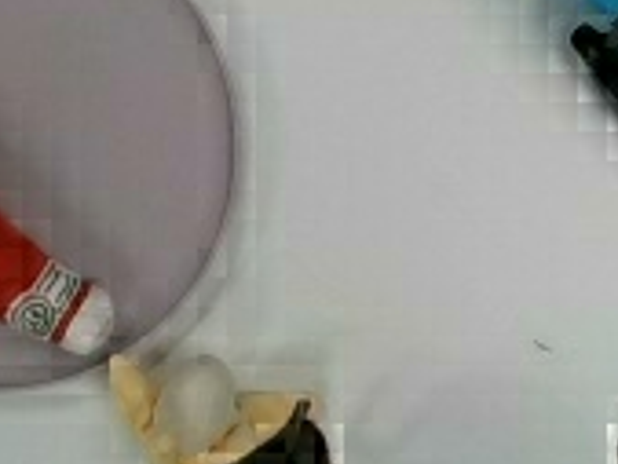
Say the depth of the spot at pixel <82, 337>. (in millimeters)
about 515 mm
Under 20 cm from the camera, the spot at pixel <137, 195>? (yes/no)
no
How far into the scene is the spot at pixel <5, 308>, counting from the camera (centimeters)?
about 50.5 cm
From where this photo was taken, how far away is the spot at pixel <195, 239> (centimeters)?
about 55.0 cm
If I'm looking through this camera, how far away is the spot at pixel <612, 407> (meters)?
about 0.564 m
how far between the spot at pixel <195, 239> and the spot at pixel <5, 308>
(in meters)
about 0.099 m
